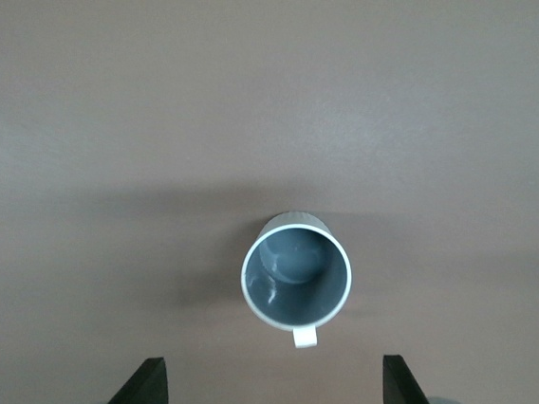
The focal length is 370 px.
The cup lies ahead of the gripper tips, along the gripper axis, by 205 millimetres.
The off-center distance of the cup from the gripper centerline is 9 millimetres right.
